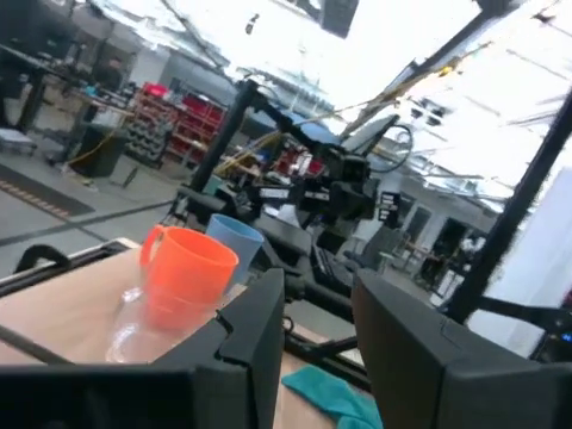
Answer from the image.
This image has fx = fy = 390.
The spot at pixel (255,299) — depth? Reply in plain English. The depth of the spot at pixel (255,299) is 8.3 centimetres.
Of the two, the spot at pixel (272,367) and the spot at pixel (246,89), which is closest to the camera? Reply in plain English. Between the spot at pixel (272,367) and the spot at pixel (246,89), the lens is nearest to the spot at pixel (272,367).
Is the spot at pixel (375,204) or the spot at pixel (361,384) the nearer one? Reply in plain English. Comparing how far the spot at pixel (375,204) and the spot at pixel (361,384) are from the camera, the nearer is the spot at pixel (375,204).
camera to the spot at pixel (262,412) longer than camera to the spot at pixel (243,112)? Write 1 for yes and 0 for no. 0
I'd like to know the distance between the spot at pixel (361,384) and the spot at pixel (246,89). Reply in plain English. Measured point to point, the spot at pixel (361,384) and the spot at pixel (246,89) are 91.3 centimetres apart.
